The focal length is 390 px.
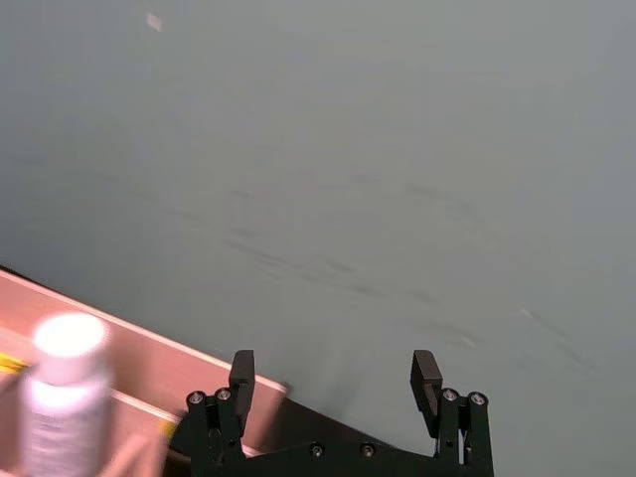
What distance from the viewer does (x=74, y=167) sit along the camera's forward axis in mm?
470

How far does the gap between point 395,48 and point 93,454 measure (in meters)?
0.380

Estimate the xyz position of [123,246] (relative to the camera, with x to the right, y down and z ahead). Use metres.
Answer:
(-0.239, 0.010, 0.485)

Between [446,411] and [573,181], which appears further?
[573,181]

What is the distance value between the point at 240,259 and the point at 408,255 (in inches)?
7.33

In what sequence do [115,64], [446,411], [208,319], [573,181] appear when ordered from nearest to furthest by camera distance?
[446,411] → [573,181] → [115,64] → [208,319]

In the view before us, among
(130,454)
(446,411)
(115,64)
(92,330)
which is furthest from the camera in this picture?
(115,64)

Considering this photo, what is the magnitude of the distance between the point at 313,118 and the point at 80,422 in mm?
301

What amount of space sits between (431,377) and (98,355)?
18.0cm

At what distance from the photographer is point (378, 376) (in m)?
0.444

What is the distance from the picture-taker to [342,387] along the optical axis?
1.511ft

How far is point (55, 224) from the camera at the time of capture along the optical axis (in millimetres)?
504

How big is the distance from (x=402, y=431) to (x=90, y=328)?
37.3 cm

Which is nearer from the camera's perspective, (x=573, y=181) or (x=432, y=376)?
(x=432, y=376)

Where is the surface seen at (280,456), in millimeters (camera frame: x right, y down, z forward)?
(-10, 61, 109)

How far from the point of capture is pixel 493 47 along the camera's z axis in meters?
0.321

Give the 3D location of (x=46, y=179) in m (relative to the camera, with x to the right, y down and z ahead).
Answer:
(-0.337, -0.074, 0.486)

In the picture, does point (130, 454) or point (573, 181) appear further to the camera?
point (573, 181)

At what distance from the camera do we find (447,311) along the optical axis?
0.400m

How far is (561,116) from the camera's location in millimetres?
323

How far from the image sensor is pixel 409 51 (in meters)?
0.338

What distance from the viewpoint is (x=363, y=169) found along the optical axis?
37.9 centimetres

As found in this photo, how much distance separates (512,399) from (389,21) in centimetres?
39.4
